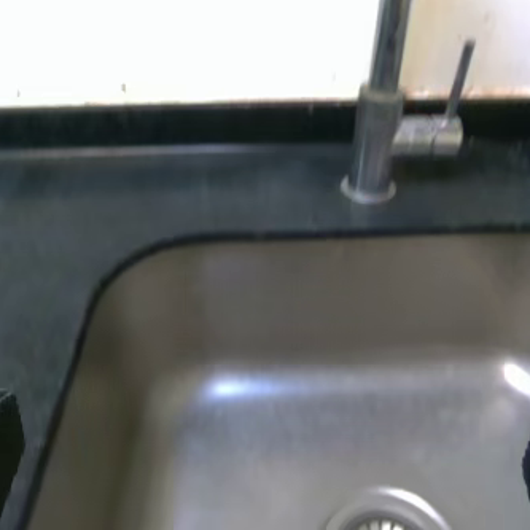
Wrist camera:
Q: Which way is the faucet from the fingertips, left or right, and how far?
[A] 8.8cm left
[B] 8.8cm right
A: B
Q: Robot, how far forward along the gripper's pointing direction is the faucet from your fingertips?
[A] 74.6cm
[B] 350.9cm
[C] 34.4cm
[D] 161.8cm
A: C
